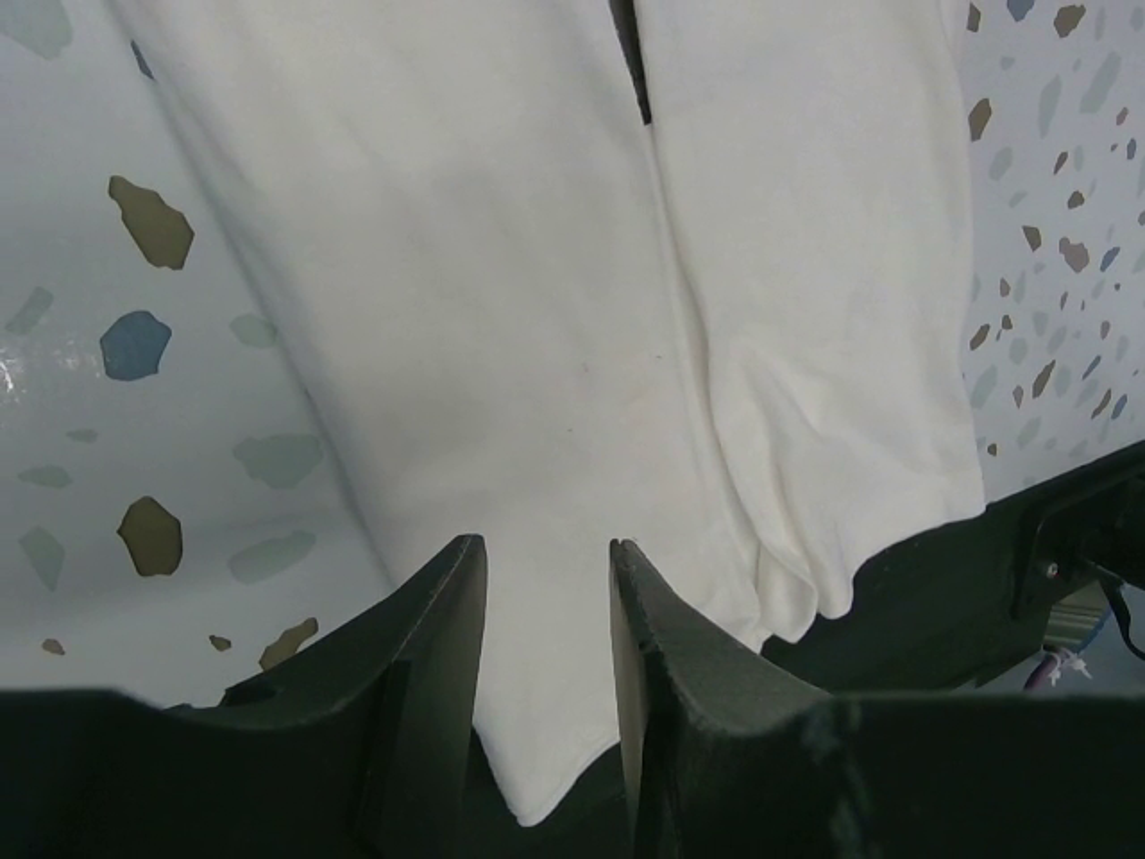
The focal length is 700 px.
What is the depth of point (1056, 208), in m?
0.300
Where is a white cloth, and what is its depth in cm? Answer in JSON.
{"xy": [426, 170], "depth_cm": 16.5}
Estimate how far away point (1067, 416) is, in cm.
36.5
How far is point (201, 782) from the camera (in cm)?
4.2
